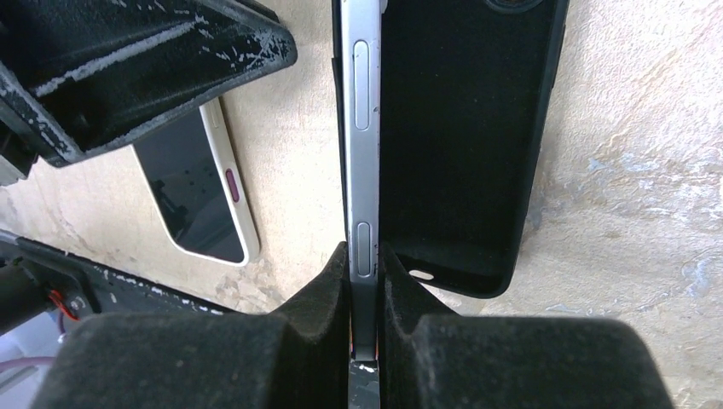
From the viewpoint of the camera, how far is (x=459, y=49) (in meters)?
0.125

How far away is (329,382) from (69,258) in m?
0.424

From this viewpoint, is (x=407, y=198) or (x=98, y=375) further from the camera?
(x=407, y=198)

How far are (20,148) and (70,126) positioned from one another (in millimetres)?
14

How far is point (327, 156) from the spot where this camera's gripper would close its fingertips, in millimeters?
50

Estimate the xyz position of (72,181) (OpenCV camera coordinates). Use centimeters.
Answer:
(-24.1, -2.3, 29.9)

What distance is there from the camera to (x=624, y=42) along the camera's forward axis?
10.7cm

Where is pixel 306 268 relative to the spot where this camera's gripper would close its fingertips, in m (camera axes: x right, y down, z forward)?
(-0.034, 0.019, 0.065)

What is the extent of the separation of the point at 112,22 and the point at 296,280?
155mm

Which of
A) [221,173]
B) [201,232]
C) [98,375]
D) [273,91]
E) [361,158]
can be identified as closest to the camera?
[98,375]

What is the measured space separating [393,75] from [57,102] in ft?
0.350

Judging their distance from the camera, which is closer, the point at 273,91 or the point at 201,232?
the point at 273,91

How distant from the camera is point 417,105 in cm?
13.9

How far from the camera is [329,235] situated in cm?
19.5

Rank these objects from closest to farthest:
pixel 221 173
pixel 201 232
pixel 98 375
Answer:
pixel 98 375 → pixel 221 173 → pixel 201 232

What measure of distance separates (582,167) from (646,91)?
28 millimetres

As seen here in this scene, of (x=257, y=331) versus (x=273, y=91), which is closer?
(x=257, y=331)

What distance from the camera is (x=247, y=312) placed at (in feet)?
0.873

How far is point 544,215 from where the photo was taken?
14.0cm

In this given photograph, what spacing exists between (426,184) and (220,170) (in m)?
0.108

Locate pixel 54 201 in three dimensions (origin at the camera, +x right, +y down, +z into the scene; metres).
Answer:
(-0.285, -0.008, 0.331)

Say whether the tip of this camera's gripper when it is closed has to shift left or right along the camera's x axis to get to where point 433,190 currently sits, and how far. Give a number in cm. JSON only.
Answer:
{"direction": "right", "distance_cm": 2.8}

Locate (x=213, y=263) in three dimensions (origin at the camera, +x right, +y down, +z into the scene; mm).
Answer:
(-108, 37, 257)

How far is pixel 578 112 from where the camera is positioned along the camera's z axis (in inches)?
4.71

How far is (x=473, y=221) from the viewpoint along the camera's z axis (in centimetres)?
15.0

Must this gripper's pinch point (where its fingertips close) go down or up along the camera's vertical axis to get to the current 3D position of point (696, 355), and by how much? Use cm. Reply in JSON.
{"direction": "down", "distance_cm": 3.9}

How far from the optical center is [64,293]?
0.391 m
